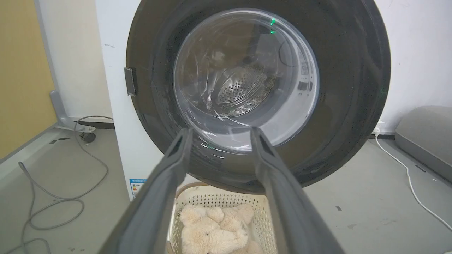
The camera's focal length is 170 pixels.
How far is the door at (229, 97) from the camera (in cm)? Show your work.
Real size ≈ 48.9 cm
Edge pixels: (130, 97), (387, 97)
Apparent size = 387 − 130 = 257 px
Distance = focal length × real size / apparent size = 170 × 48.9 / 257 = 32.3 cm
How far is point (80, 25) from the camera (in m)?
0.77
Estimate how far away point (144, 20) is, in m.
0.33
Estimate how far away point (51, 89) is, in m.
0.82
